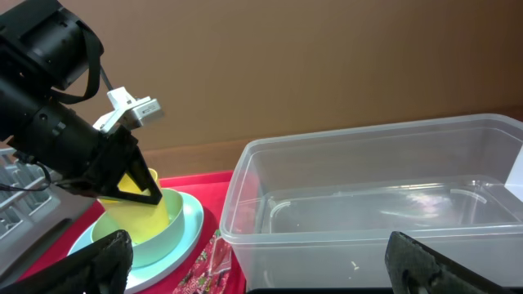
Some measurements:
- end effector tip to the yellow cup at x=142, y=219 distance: 0.276m.
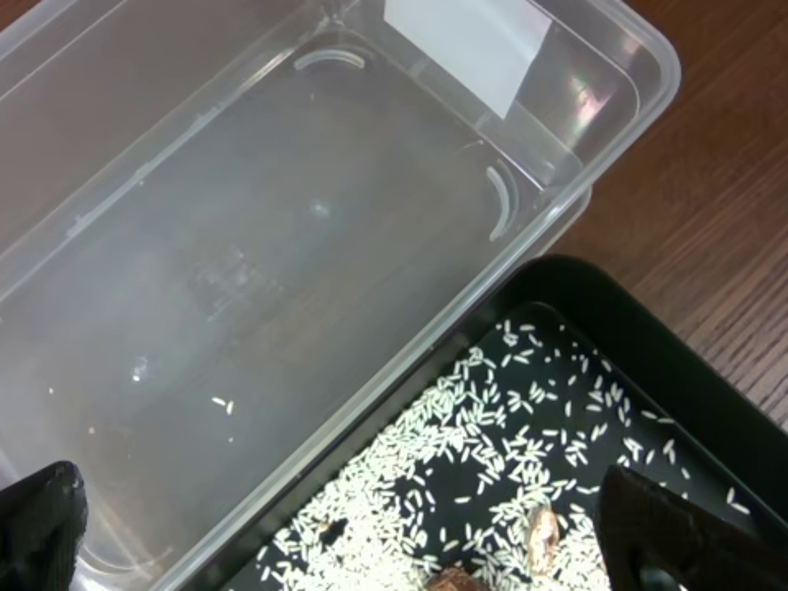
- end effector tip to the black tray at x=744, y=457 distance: 0.206m.
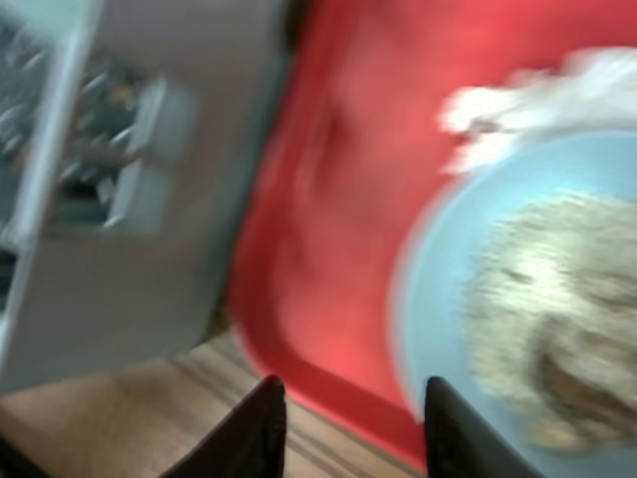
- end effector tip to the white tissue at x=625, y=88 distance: 0.125m.
